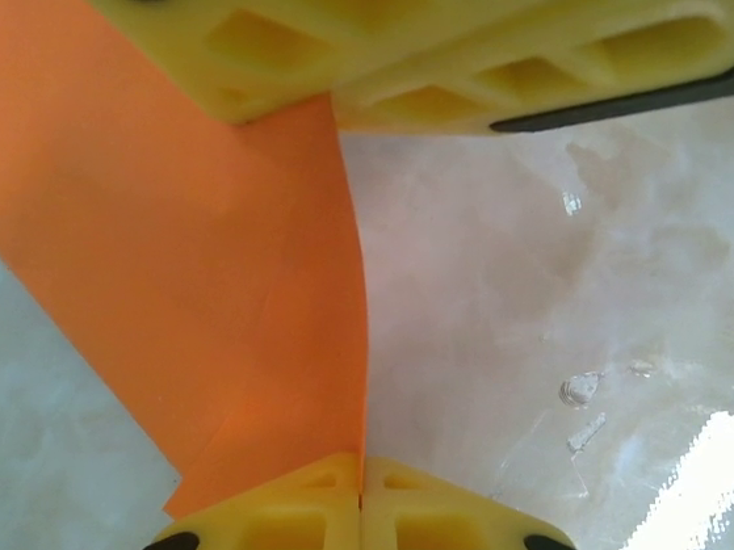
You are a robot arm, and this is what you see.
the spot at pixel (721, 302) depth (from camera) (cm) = 12
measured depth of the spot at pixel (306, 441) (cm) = 12
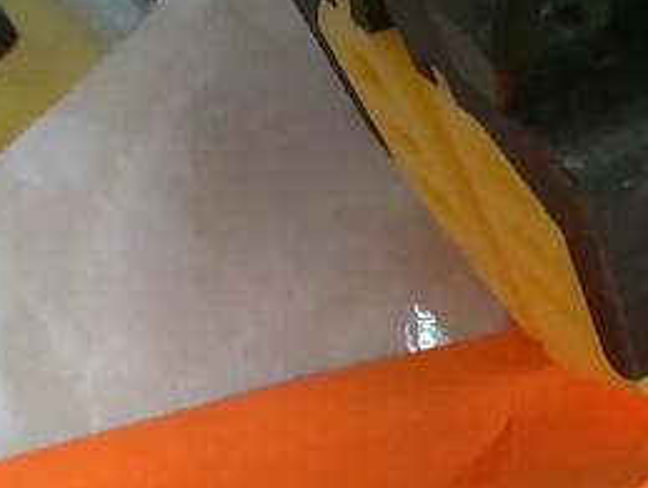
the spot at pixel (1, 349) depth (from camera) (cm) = 15
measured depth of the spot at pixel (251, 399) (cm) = 15
